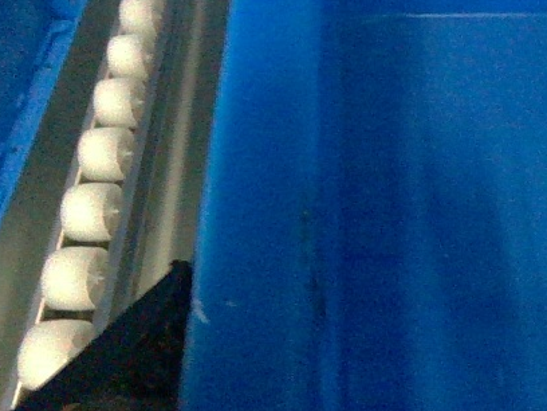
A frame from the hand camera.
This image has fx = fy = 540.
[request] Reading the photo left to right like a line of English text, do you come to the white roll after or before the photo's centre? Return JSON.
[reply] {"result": "before"}
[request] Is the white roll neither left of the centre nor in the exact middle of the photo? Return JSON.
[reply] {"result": "no"}
